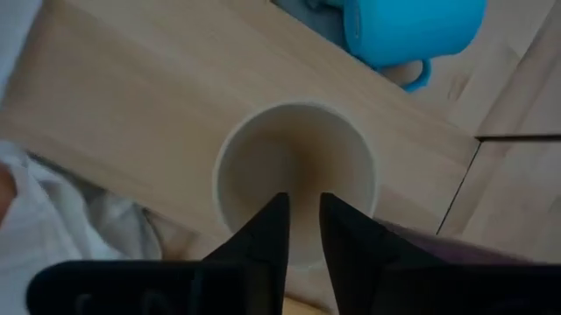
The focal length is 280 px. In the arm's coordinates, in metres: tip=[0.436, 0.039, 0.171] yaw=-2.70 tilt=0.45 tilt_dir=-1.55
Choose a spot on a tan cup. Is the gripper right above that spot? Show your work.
Tan cup: pixel (297, 178)
Spot straight below the gripper: (264, 191)
Offset right in the image ≈ 0.018 m
Offset up in the image ≈ 0.012 m
Image right, in the arm's axes = (cos(yaw), sin(yaw)) = (cos(-2.70), sin(-2.70)) = (-0.904, -0.427)
Image up, in the arm's axes = (-sin(yaw), cos(yaw)) = (0.427, -0.904)
Move = offset right × image right + offset up × image up = 0.018 × (-0.904, -0.427) + 0.012 × (0.427, -0.904) = (-0.011, -0.019) m
New position = tip + move = (0.436, 0.039) + (-0.011, -0.019) = (0.425, 0.020) m
Distance to move = √((-0.011)² + (-0.019)²) = 0.022 m
Lined up (within 0.02 m)? 0.022 ≥ 0.02, so no
